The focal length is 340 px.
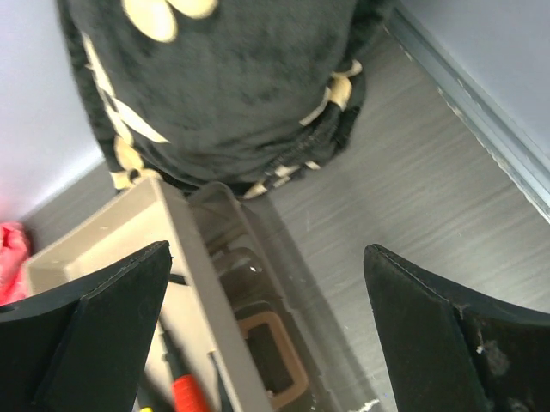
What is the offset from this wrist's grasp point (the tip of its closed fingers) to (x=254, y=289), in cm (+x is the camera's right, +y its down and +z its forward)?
(-2.0, 9.5, 32.9)

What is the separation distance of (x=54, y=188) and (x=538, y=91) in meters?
0.797

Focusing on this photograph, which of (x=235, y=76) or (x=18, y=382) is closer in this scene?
(x=18, y=382)

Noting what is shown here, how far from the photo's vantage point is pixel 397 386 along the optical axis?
110mm

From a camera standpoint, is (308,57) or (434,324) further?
(308,57)

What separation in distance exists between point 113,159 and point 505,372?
1.999 ft

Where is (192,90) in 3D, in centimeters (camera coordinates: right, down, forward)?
(-7.7, -11.9, 33.5)

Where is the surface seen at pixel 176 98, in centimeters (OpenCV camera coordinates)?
(-9.6, -11.5, 34.5)

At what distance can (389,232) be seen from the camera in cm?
43.0

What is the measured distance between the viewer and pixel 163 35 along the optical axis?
0.951 feet

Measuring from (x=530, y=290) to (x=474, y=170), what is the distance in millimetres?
148

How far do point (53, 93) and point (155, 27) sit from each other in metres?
0.332

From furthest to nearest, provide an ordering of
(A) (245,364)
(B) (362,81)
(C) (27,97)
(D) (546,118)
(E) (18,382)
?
(C) (27,97) > (B) (362,81) > (D) (546,118) > (A) (245,364) > (E) (18,382)

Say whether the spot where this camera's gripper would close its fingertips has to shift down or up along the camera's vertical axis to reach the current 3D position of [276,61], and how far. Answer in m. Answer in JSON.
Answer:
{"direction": "up", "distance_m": 0.155}

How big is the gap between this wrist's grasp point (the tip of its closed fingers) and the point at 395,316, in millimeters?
61

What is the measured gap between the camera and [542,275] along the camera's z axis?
1.188ft

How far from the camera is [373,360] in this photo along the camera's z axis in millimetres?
405

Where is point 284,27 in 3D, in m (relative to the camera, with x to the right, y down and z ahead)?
(0.012, -0.155, 0.285)

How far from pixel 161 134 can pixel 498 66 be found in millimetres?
400

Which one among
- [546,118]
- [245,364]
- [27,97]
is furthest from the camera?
[27,97]

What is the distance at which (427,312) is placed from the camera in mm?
89

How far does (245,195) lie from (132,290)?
1.263 feet

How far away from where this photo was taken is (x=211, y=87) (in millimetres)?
329

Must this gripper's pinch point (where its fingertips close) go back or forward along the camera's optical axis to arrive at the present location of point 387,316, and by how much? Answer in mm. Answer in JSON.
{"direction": "back", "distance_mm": 30}

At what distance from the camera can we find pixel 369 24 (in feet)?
1.127

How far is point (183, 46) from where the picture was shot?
0.966 feet

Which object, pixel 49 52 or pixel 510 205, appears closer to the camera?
pixel 510 205
